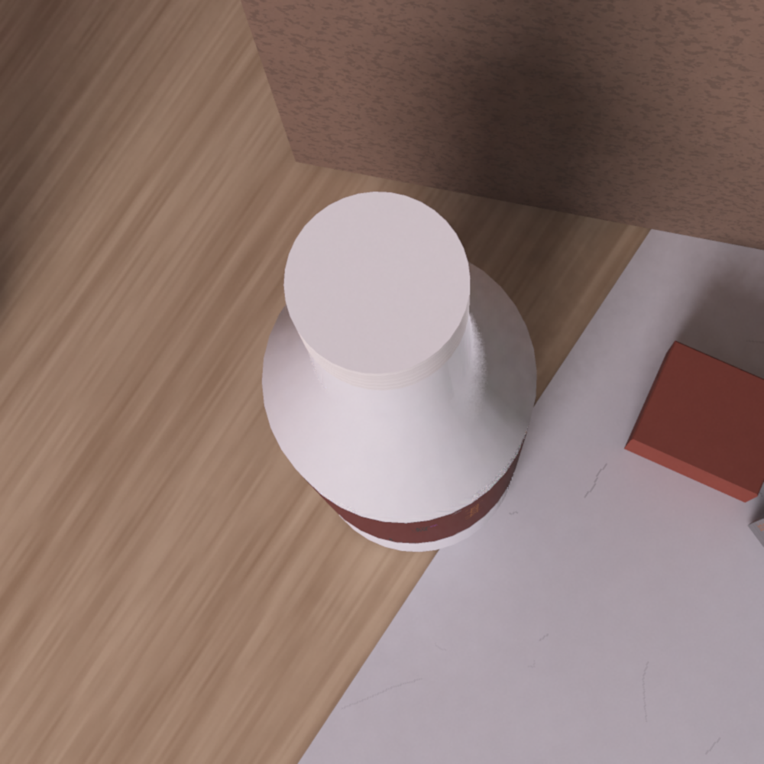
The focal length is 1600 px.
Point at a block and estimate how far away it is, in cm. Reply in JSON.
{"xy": [704, 422], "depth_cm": 46.2}
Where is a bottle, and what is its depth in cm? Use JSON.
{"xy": [398, 373], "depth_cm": 25.8}
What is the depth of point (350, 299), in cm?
25.8
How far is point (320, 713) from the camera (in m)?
0.476
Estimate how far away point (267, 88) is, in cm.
50.8
